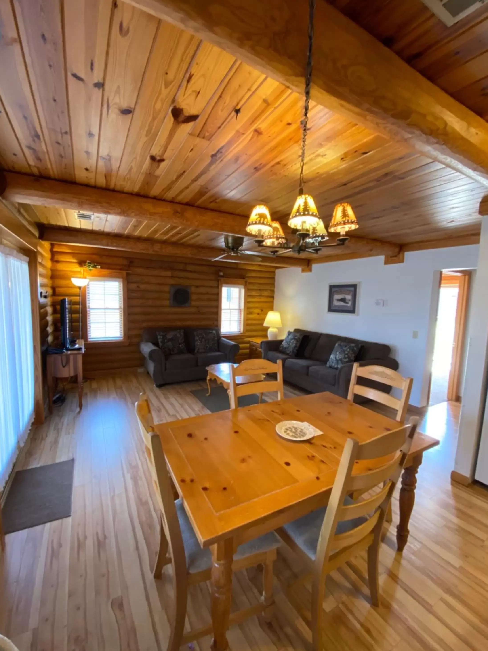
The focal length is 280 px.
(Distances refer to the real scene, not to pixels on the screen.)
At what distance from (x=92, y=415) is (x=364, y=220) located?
4.07m

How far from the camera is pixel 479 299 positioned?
2368 mm

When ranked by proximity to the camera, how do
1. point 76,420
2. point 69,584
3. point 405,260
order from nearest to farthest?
point 69,584, point 76,420, point 405,260

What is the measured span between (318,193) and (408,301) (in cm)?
271

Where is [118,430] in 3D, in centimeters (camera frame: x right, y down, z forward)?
(-145, 122, 319)

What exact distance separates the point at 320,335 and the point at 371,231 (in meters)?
2.33

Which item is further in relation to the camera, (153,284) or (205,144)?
(153,284)

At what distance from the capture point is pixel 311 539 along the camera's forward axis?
50.7 inches

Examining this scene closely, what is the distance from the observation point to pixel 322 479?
48.0 inches

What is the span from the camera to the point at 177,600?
45.0 inches

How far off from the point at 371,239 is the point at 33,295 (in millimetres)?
4437

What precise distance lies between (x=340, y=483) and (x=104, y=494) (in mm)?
1990

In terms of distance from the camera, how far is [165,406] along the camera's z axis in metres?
3.91

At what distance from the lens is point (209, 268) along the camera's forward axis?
6.16 m

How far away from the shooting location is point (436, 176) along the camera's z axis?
1960 millimetres

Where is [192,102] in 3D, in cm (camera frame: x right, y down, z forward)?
(-24, -105, 130)

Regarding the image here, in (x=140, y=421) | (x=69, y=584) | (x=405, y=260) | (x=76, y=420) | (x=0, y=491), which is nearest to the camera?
(x=140, y=421)

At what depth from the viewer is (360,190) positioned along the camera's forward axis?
2264mm

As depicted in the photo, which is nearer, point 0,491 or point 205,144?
point 205,144

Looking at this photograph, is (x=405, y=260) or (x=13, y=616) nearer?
(x=13, y=616)

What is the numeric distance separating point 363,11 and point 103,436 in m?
3.69

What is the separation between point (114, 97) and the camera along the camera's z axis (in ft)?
4.16

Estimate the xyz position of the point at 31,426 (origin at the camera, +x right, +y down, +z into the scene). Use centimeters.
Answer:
(-243, 115, 315)
